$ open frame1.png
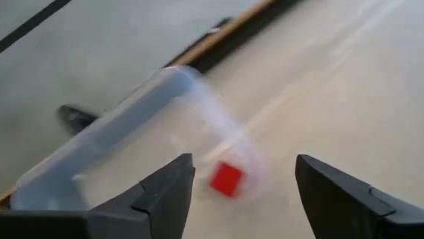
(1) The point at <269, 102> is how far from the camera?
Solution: It's about 29 centimetres away.
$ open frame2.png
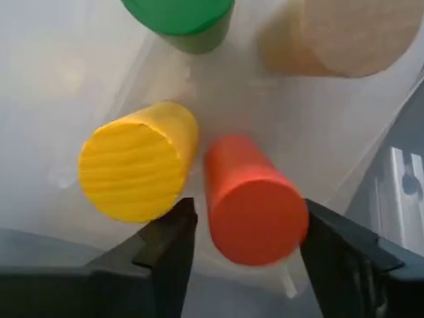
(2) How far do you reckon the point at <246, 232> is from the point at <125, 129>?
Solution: 4 centimetres
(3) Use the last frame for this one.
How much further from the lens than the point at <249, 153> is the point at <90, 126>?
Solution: About 4 centimetres.
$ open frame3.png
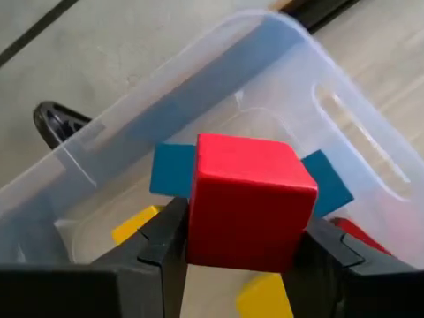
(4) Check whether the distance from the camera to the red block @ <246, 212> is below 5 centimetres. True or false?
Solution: false
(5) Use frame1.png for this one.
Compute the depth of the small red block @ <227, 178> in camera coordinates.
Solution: About 27 centimetres from the camera.
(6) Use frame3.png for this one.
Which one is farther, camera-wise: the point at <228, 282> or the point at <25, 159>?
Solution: The farther one is the point at <25, 159>.
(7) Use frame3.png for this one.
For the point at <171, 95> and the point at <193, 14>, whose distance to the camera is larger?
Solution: The more distant is the point at <193, 14>.
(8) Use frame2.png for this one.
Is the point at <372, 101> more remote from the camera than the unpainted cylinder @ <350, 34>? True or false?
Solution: true
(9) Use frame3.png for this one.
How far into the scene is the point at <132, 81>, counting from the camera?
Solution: I'd estimate 120 centimetres.
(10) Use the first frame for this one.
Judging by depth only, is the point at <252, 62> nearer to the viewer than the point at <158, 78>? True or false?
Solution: false
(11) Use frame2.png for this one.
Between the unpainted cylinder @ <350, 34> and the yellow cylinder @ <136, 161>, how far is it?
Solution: approx 6 centimetres
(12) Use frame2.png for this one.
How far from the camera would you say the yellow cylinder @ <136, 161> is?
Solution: Roughly 7 centimetres.
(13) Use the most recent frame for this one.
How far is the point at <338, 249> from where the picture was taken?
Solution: Approximately 7 centimetres.
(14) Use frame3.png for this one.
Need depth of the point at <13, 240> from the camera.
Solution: Estimated at 16 centimetres.
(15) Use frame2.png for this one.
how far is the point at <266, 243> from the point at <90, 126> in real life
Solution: 10 centimetres or so.
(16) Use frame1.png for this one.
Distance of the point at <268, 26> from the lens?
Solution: The camera is 31 centimetres from the point at <268, 26>.
